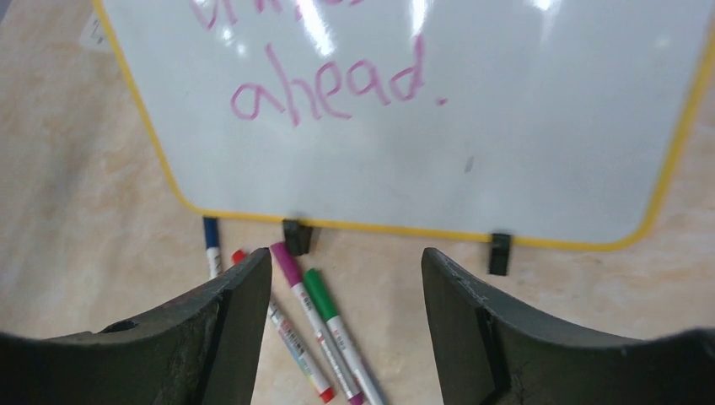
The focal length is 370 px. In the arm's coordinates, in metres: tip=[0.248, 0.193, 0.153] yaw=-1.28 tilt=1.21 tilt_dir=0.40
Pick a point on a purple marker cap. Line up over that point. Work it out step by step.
Purple marker cap: pixel (291, 272)
Spot straight below the gripper: (402, 288)
Error right in the image ≈ -0.089 m
Error up in the image ≈ 0.014 m
Image right, in the arm's axes = (cos(yaw), sin(yaw)) = (cos(-1.28), sin(-1.28)) = (0.287, -0.958)
Image up, in the arm's axes = (-sin(yaw), cos(yaw)) = (0.958, 0.287)
Move = error right * image right + error up * image up = -0.089 * (0.287, -0.958) + 0.014 * (0.958, 0.287) = (-0.012, 0.089) m
New position = tip + move = (0.248, 0.193) + (-0.012, 0.089) = (0.236, 0.282) m
Length of the move = sqrt((-0.012)^2 + 0.089^2) = 0.090 m
Lined up already (within 0.02 m)? 0.090 >= 0.02, so no
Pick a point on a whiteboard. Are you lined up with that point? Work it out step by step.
Whiteboard: pixel (465, 120)
Spot straight below the gripper: (402, 288)
Error right in the image ≈ 0.054 m
Error up in the image ≈ 0.083 m
Image right, in the arm's axes = (cos(yaw), sin(yaw)) = (cos(-1.28), sin(-1.28)) = (0.287, -0.958)
Image up, in the arm's axes = (-sin(yaw), cos(yaw)) = (0.958, 0.287)
Move = error right * image right + error up * image up = 0.054 * (0.287, -0.958) + 0.083 * (0.958, 0.287) = (0.095, -0.028) m
New position = tip + move = (0.248, 0.193) + (0.095, -0.028) = (0.343, 0.165) m
Length of the move = sqrt(0.095^2 + (-0.028)^2) = 0.099 m
Lined up (within 0.02 m)? 0.099 >= 0.02, so no
